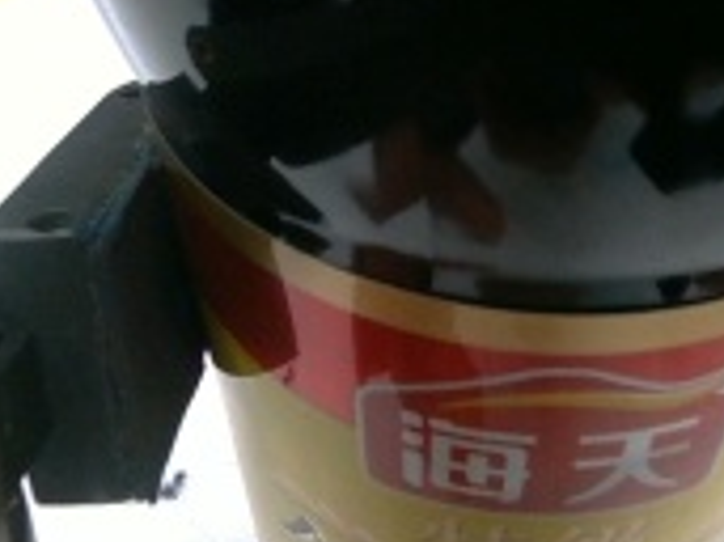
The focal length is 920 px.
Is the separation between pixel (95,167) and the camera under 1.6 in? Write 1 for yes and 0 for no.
0
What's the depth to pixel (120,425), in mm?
Pixel (120,425) sits about 87 mm away.
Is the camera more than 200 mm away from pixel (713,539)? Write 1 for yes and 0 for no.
0
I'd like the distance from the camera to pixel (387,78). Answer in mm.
I'd estimate 56 mm.
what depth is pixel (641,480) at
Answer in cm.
That's 8.2 cm.
